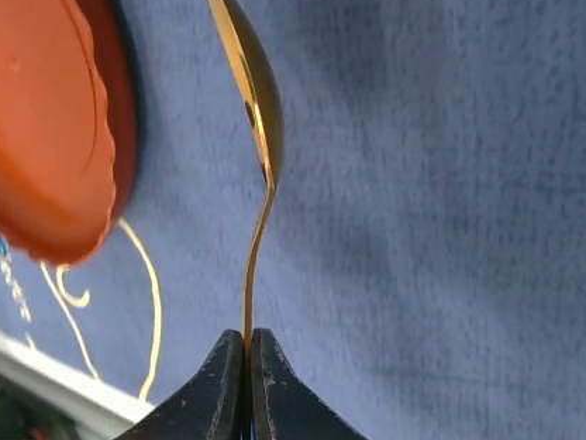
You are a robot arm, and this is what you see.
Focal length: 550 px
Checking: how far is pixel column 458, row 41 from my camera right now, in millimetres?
Seen from the camera, pixel column 458, row 41 lies at a depth of 123 millimetres.
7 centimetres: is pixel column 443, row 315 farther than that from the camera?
yes
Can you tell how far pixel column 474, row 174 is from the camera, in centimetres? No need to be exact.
In camera coordinates, pixel column 474, row 174 has a depth of 13 centimetres.
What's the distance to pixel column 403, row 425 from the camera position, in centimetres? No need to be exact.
Seen from the camera, pixel column 403, row 425 lies at a depth of 19 centimetres.
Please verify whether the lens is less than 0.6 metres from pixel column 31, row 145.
yes
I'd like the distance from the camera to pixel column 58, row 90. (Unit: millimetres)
From the lens, pixel column 58, row 90 is about 222 millimetres away.
